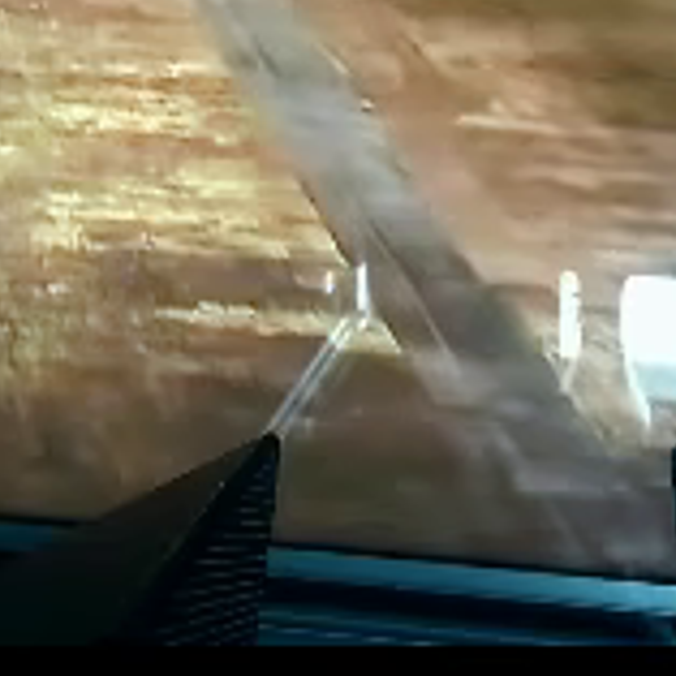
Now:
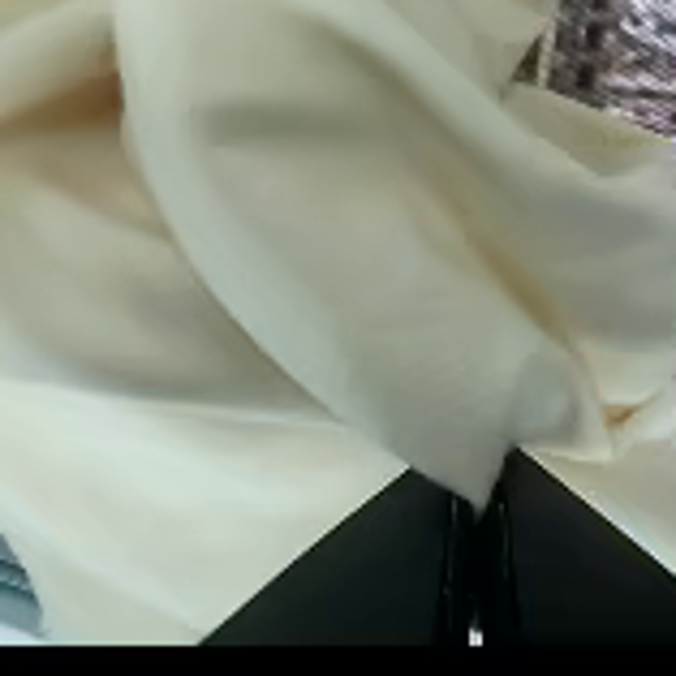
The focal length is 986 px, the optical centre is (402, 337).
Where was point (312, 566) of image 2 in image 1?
on the gripper
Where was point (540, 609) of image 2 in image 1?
on the gripper
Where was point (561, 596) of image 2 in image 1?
on the gripper
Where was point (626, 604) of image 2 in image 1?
on the gripper
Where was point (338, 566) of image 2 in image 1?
on the gripper
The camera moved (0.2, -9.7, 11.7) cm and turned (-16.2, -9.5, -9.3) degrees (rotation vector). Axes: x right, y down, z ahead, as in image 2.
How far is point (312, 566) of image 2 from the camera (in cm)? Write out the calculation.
In image 1: it moves with the camera, so can't triangulate
Depth by eye ~ 12.1 cm
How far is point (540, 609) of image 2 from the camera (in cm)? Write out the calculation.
In image 1: it moves with the camera, so can't triangulate
Depth by eye ~ 11.3 cm
